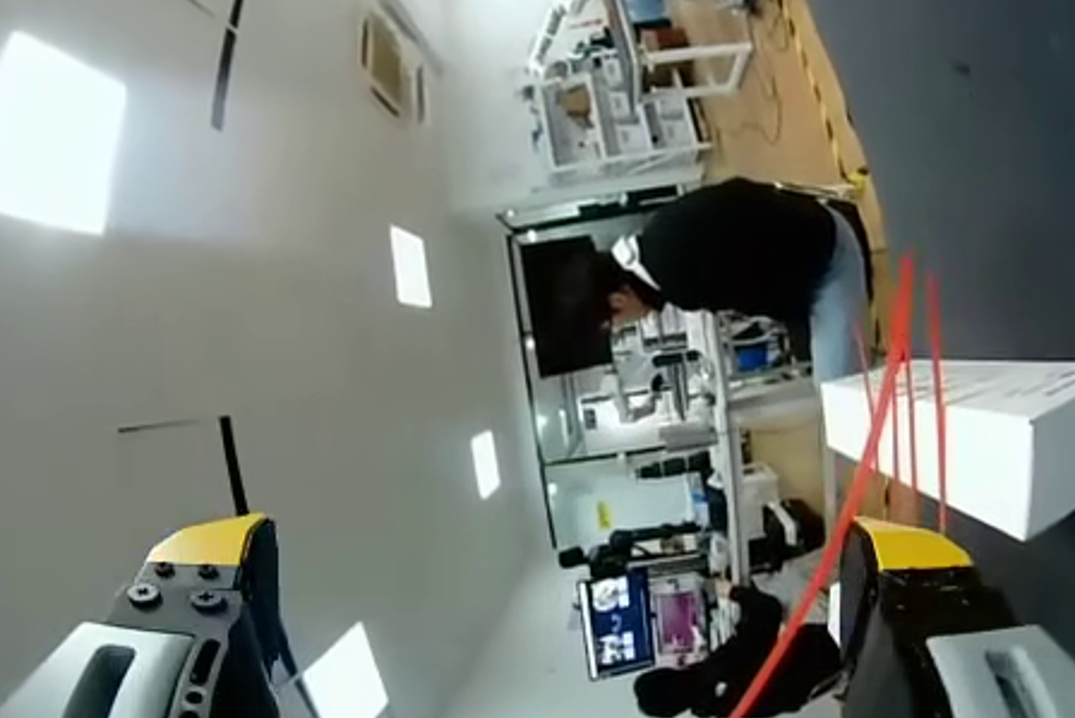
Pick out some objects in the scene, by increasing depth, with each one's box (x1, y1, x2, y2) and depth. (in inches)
- white desk: [686, 312, 821, 584], 71.1 in
- computer monitor: [578, 569, 655, 680], 86.7 in
- computer monitor: [650, 574, 710, 665], 86.9 in
- computer monitor: [518, 235, 614, 379], 89.6 in

